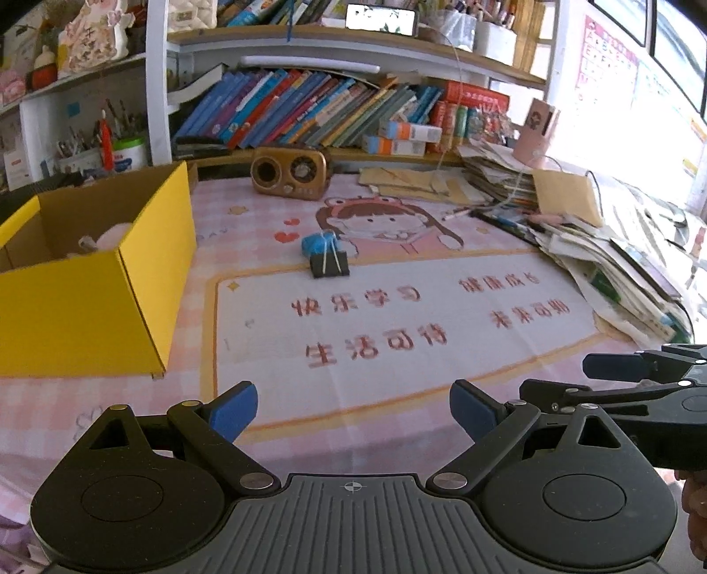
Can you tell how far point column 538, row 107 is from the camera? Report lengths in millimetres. 546 mm
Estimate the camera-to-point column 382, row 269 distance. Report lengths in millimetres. 383 mm
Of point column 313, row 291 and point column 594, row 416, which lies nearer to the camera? Point column 594, row 416
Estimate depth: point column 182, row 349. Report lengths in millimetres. 257 mm
